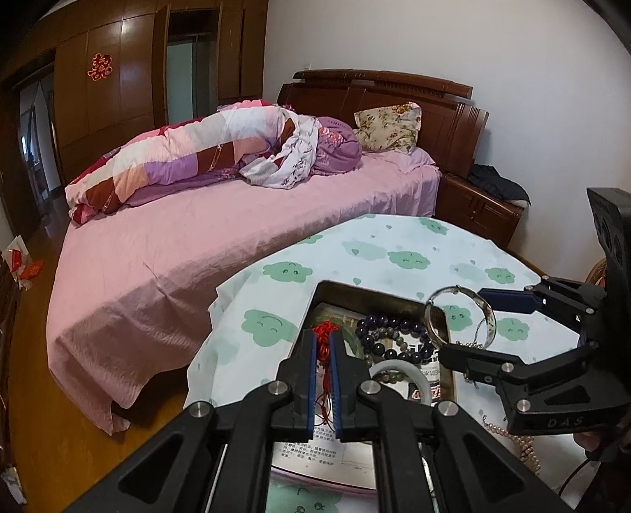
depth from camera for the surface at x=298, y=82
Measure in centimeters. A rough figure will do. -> 221 cm
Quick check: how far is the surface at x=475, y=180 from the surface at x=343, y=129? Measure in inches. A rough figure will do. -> 33 in
